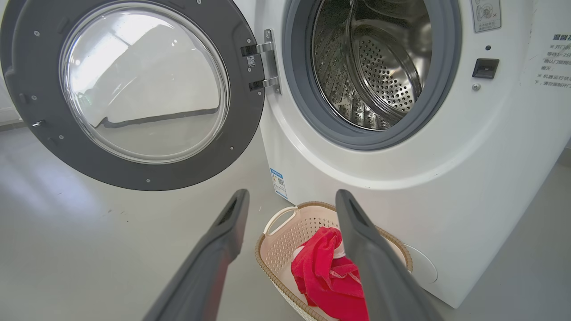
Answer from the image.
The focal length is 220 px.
What's the camera-distance offset of point <48, 204> beyond point <289, 104>? Use centimeters. -> Around 56.4 cm
Of point <128, 191> and point <302, 274>, which has the smaller depth? -> Point <302, 274>
What's the straight distance from point <48, 204> over to point <302, 274>? Use centimeters. -> Around 147.6 cm
What distance separates point <49, 210> from the camera? Use centimeters. -> Around 108.8 cm
Which is closer: point <317, 121>, point <171, 191>? -> Point <317, 121>
